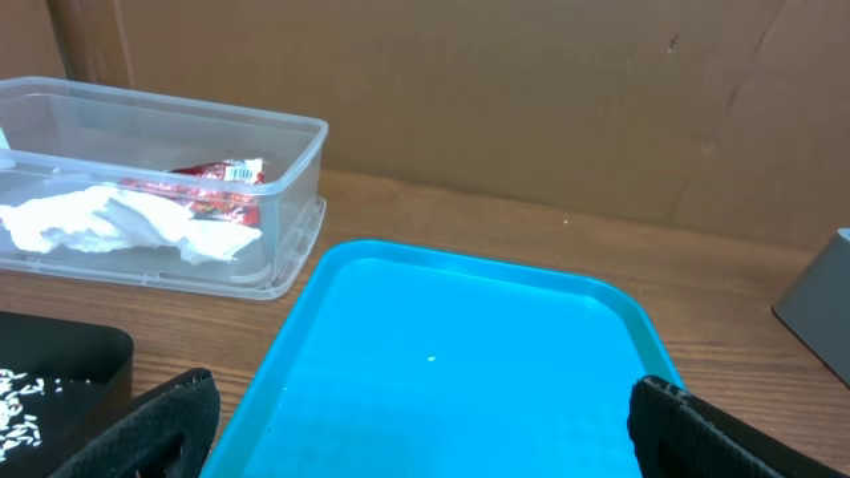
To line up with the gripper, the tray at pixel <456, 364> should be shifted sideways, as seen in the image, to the left.
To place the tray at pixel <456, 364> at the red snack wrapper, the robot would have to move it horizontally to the left in the image.
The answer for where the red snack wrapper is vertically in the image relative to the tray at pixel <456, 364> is up.
